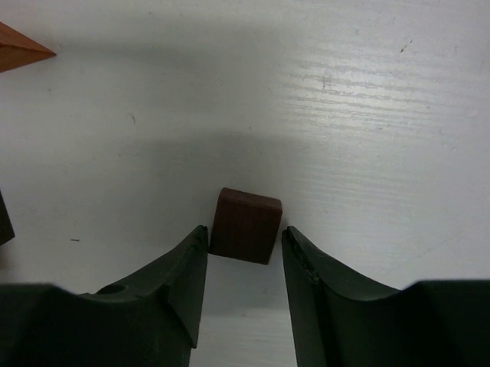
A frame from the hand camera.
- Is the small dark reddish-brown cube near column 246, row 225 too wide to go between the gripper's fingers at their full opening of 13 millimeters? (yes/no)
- yes
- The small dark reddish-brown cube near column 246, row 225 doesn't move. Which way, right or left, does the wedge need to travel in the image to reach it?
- right
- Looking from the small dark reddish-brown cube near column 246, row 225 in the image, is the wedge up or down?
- up
